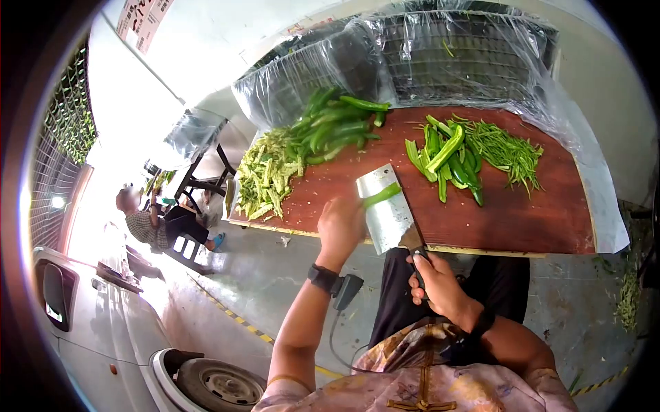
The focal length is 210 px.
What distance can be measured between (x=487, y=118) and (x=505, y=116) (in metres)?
0.064

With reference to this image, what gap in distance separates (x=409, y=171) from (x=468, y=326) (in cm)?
32.2

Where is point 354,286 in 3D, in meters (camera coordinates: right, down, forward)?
(0.009, 0.123, 0.367)

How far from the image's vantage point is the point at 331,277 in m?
0.361

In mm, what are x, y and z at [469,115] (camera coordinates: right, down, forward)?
(314, -266, 436)

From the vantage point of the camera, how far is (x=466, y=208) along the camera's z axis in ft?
1.166

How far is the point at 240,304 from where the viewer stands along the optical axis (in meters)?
1.317

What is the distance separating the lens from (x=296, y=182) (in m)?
0.554

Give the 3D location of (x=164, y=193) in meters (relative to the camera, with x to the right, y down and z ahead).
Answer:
(-1.480, -0.194, 1.201)

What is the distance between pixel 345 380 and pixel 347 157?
0.477m

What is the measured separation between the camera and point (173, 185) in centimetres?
115.7

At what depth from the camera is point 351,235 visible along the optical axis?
37.1 centimetres

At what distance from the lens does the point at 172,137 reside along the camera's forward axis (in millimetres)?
961

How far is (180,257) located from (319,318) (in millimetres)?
2099

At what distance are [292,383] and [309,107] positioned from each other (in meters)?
0.643

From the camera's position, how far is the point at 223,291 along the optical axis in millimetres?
1414

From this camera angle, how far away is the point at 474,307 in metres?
0.252
